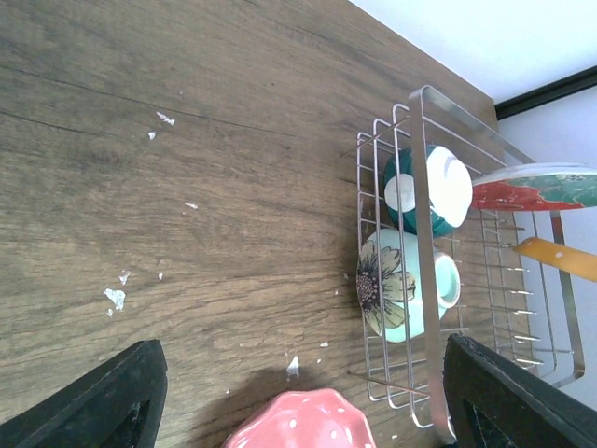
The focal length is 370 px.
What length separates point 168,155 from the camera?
0.922 feet

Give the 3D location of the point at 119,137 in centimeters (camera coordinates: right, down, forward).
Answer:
(-13.0, -6.4, 25.9)

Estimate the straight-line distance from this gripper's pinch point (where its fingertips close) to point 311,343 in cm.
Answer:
26.0

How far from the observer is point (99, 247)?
0.783 ft

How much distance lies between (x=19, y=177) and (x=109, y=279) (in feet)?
0.263

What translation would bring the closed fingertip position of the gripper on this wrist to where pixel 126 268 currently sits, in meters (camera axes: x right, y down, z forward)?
(-0.120, -0.007, 0.152)

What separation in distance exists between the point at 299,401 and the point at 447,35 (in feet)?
1.895

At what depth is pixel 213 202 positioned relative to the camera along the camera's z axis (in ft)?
0.986

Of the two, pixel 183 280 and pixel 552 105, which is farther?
pixel 552 105

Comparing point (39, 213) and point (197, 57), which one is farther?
point (197, 57)

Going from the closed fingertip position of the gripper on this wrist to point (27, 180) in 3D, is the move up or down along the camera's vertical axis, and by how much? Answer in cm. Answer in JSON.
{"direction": "up", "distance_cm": 6.3}

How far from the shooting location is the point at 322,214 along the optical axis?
0.383 m

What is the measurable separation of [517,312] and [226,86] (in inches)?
25.52

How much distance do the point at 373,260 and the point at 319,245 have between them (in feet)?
0.184

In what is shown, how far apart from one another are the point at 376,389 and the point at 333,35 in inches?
16.51

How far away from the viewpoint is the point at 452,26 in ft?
1.826

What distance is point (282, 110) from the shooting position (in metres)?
0.370

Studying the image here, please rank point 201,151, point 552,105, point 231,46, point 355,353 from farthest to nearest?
point 552,105 > point 355,353 > point 231,46 > point 201,151

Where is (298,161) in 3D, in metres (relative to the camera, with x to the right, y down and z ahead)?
(-0.004, -0.067, 0.373)

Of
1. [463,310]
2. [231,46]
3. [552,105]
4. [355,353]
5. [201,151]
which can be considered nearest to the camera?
[201,151]

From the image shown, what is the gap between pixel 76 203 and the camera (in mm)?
234

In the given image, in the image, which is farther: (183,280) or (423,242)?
(423,242)

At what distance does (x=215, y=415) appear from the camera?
0.271 metres

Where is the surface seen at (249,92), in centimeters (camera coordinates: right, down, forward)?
(-5.0, -12.7, 34.5)

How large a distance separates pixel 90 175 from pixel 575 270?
52.7 centimetres

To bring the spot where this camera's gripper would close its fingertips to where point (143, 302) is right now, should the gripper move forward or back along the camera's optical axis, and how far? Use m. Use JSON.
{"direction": "forward", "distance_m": 0.156}

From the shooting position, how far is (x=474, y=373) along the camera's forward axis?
7.8 centimetres
